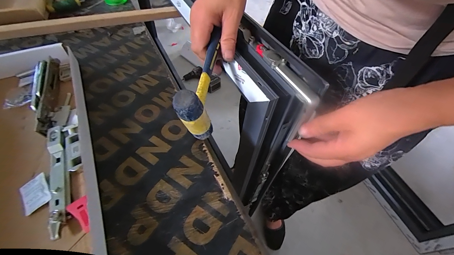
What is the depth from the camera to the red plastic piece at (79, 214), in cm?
20.1
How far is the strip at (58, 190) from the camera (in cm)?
22.2
